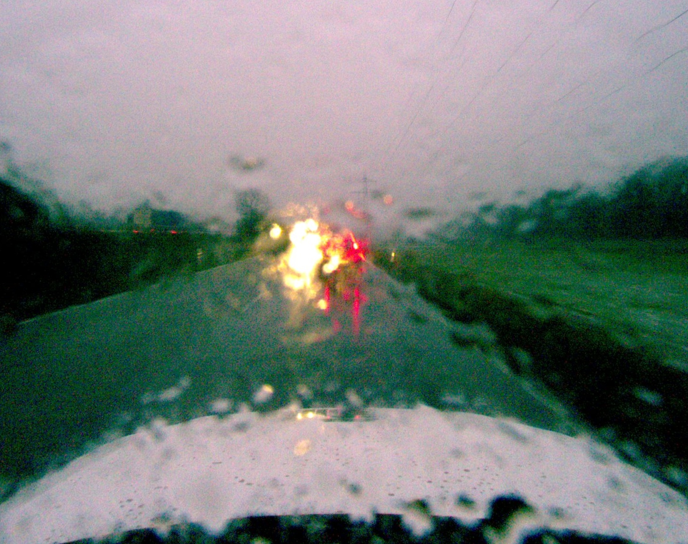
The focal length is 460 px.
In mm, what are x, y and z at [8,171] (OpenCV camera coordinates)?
(-10706, -3182, 14256)

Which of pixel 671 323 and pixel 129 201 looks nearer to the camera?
pixel 671 323

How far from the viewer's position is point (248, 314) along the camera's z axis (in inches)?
368

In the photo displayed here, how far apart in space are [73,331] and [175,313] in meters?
2.03

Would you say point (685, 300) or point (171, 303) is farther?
point (685, 300)

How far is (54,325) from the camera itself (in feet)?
27.4

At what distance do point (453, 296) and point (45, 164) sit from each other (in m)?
15.7

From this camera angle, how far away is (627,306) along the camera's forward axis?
26.6 m

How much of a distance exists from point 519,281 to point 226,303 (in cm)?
3557

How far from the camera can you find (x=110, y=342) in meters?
6.92

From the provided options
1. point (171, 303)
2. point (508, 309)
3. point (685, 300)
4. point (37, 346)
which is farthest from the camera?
point (685, 300)

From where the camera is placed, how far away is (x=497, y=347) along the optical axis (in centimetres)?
645

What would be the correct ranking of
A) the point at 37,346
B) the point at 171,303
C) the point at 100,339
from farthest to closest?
1. the point at 171,303
2. the point at 100,339
3. the point at 37,346

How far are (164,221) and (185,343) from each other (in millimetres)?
62943

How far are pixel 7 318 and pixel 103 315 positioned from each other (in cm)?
194

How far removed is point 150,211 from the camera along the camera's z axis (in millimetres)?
63777

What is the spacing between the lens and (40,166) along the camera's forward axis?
54.6 ft

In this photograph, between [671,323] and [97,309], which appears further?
[671,323]

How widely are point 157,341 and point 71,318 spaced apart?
10.9ft

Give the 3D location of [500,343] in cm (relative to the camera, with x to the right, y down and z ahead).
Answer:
(221, 98, 676)

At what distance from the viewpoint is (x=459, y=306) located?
30.5 ft

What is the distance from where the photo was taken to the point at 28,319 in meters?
8.91

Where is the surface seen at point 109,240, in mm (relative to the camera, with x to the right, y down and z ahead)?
(-18607, -2496, 35964)
